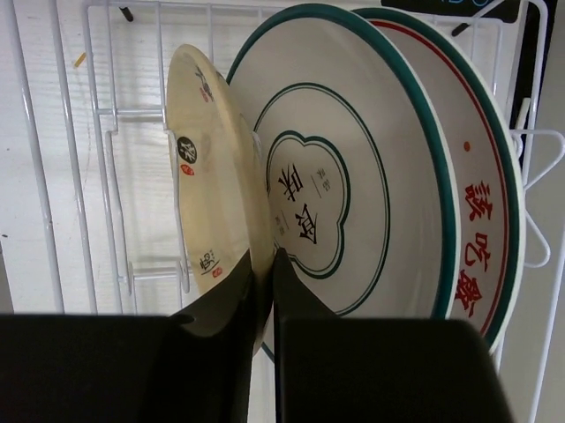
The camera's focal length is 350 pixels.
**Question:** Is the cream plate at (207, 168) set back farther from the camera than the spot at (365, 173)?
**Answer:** Yes.

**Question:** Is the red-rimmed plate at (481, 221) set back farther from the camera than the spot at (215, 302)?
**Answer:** Yes.

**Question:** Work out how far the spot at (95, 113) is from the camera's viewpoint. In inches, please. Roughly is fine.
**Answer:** 9

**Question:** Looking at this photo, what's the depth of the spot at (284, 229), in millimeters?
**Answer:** 191

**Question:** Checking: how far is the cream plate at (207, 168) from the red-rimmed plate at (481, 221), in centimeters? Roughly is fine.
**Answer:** 15

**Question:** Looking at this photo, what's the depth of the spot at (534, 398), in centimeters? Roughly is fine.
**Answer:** 31

